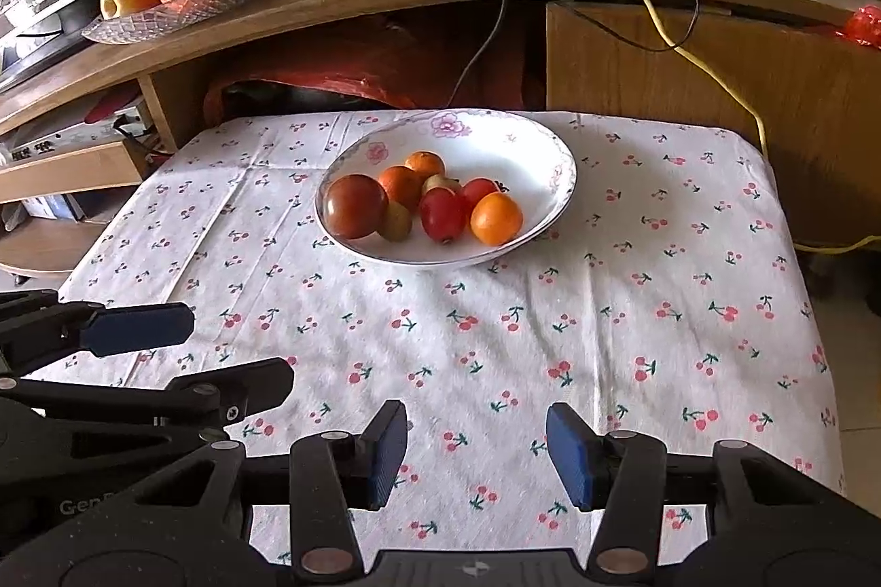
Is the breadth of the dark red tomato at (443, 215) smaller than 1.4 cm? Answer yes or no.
no

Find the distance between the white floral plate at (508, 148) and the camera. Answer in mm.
roughly 389 mm

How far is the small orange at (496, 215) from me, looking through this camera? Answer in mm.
roughly 310 mm

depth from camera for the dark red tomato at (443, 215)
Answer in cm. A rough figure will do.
roughly 32 cm

